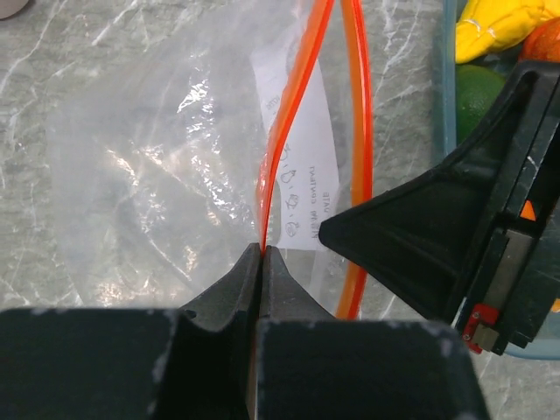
Checking: how far is the green fruit seen at [472, 95] from my camera right now in centimetres?
=> about 28.7 centimetres
Checking: how far is point [175, 272] from my camera right now in centimetres?
=> about 33.1 centimetres
Checking: how far is the translucent teal tray seen at [448, 79] from my camera right now in centimetres?
=> about 27.0 centimetres
Checking: how far is point [13, 219] from my camera right now in centimetres?
=> about 31.7 centimetres
Checking: how far is the zip-top bag seen at [158, 175] from my camera right now in centimetres?
=> about 32.7 centimetres
